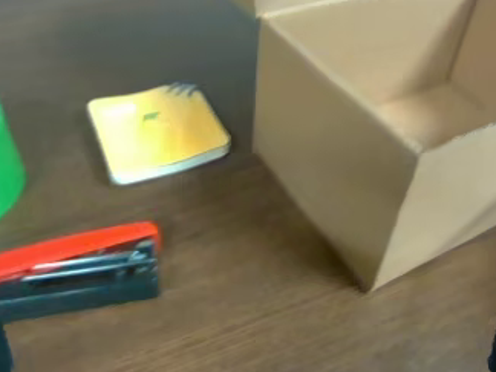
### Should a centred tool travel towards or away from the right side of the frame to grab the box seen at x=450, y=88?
towards

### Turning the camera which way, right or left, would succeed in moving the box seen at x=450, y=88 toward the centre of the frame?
right

